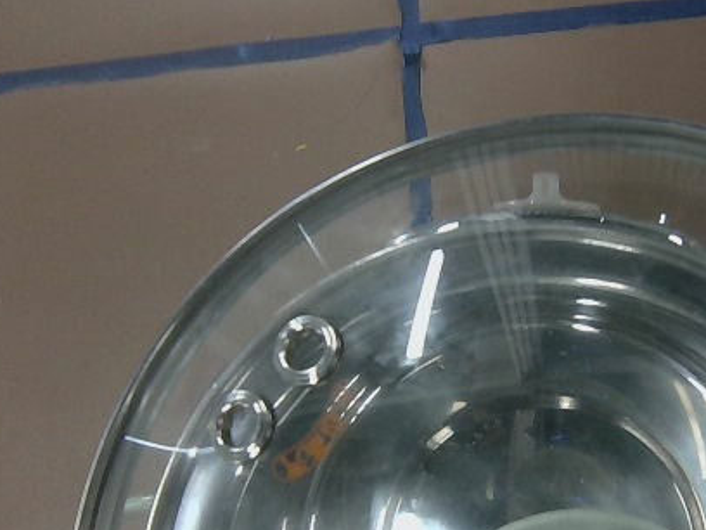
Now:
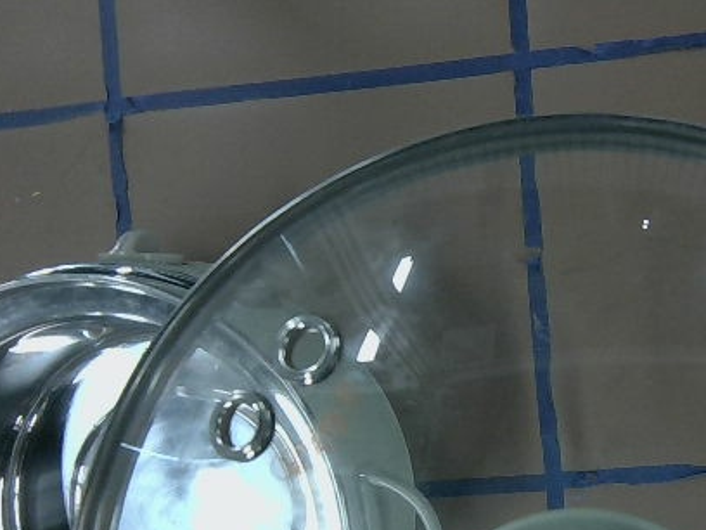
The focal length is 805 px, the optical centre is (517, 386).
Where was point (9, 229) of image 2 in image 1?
[264, 192]
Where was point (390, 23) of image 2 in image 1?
out of view
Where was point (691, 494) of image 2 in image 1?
out of view
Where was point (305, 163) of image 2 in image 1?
[665, 107]
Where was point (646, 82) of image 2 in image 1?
out of view
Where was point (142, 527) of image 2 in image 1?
out of view
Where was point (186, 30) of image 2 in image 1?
out of view
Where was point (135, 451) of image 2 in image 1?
moved
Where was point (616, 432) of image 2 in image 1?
out of view
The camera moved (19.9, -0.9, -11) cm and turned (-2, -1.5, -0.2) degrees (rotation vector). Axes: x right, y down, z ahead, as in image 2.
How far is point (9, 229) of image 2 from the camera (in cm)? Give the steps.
Same point in image 1: (264, 192)
Lens distortion: small
Without the rotation = (264, 192) rotated by (2, 1.5, 0.2) degrees = (286, 163)
Parallax in x = 286 - 9 = 277 px
Pixels from centre = 286 - 517 = -231 px
Depth = (focal length * move right - pixels from centre * move ahead) / parallax = (805 * 19.9 - (-231) * (-11)) / 277 = (16019.5 - 2541) / 277 = 13478.5 / 277 = 48.7 cm
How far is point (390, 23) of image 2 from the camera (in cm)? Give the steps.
Same point in image 1: out of view, so can't triangulate
Depth by eye ~ 45.8 cm
